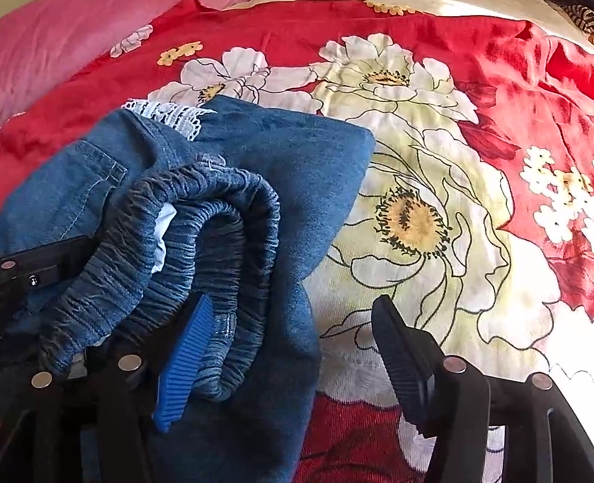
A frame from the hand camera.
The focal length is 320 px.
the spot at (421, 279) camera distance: 13.9 cm
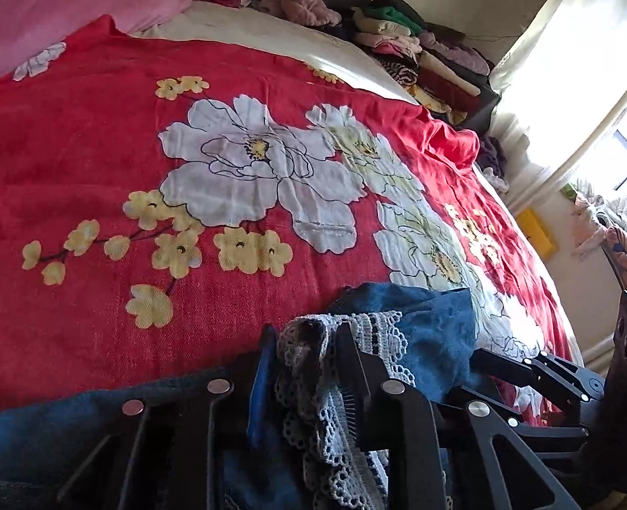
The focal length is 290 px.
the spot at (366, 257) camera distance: 19.0 cm
